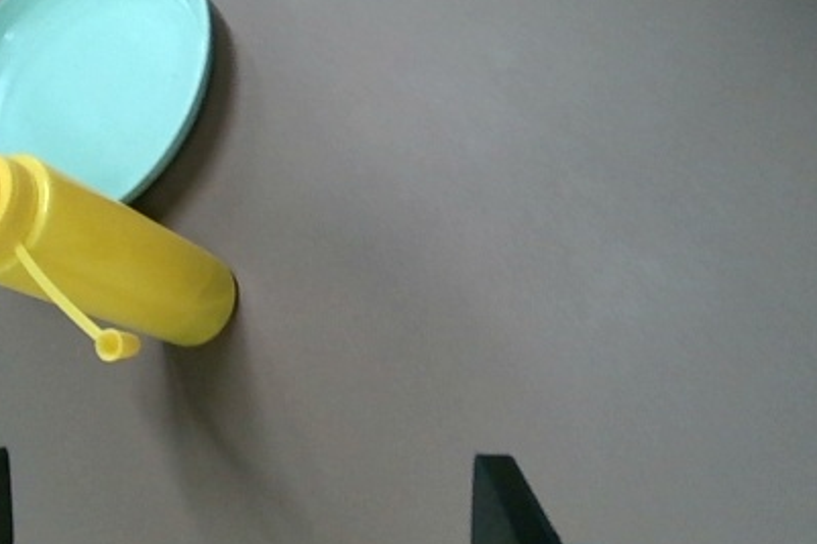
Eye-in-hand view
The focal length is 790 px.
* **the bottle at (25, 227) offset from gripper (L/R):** 3.3 in left.
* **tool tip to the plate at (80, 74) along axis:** 13.3 in.
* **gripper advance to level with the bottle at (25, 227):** 4.5 in.
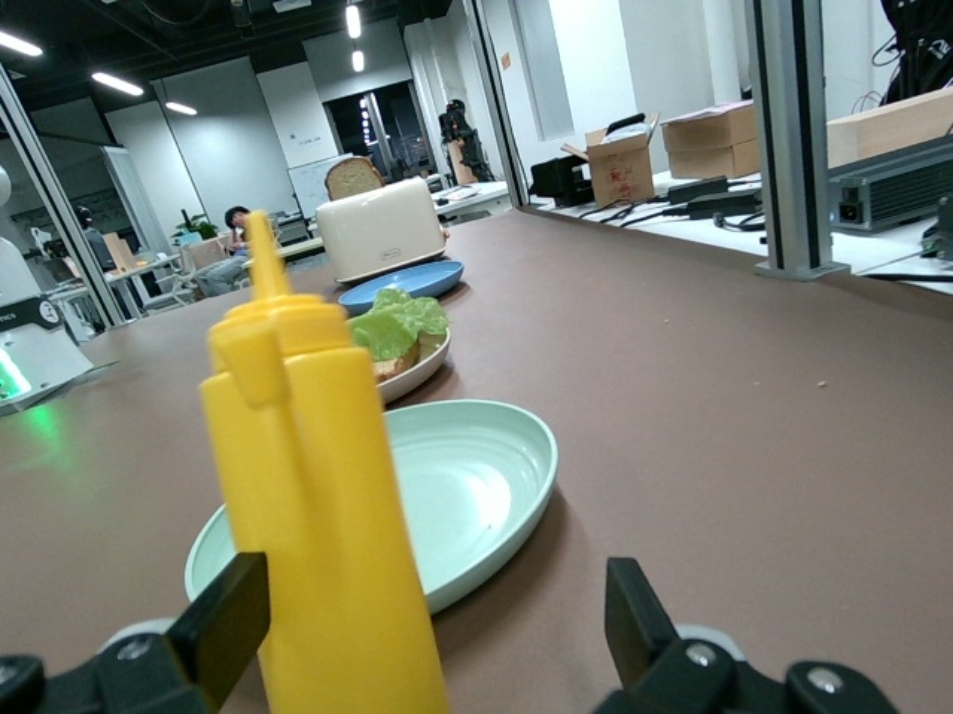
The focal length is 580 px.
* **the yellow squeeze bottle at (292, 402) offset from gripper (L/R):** 1.5 in left.
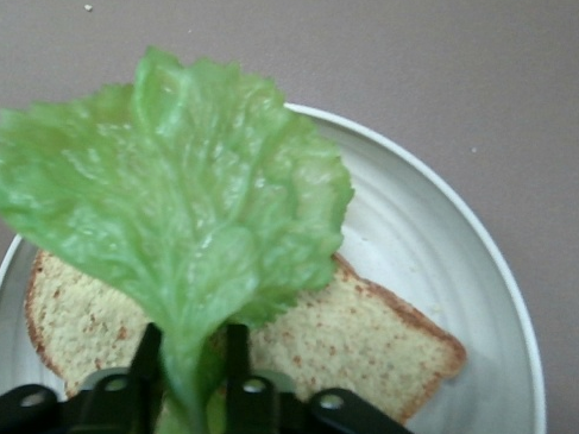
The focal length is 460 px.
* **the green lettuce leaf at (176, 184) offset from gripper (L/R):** 0.2 in left.
